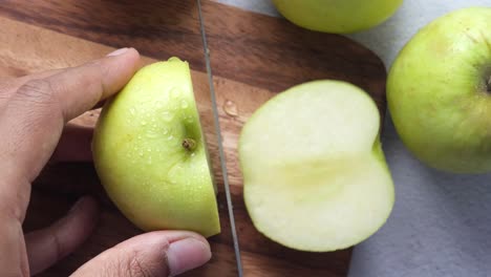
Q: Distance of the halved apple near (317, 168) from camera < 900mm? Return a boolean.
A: True
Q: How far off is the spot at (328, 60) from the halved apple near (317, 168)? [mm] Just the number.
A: 54
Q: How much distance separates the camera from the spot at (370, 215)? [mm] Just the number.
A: 364
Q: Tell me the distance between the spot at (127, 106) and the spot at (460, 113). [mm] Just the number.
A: 133
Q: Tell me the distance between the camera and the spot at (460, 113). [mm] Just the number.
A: 342
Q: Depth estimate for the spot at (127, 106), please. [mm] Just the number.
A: 340
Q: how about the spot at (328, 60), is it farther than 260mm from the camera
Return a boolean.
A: True
